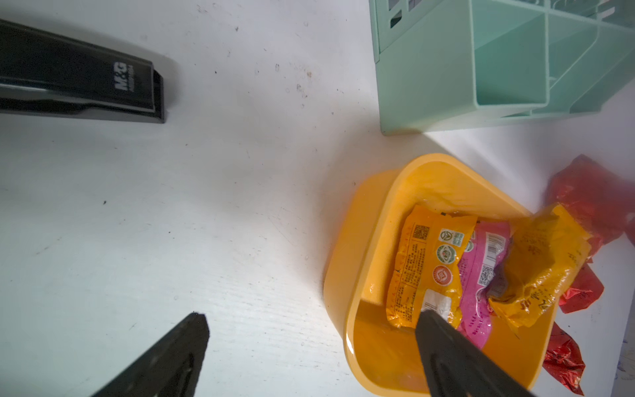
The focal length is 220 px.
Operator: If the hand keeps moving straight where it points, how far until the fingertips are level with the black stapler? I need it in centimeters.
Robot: 5.8 centimetres.
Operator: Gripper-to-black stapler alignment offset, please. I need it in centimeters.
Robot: Left: 11.5 centimetres, up: 8.7 centimetres.
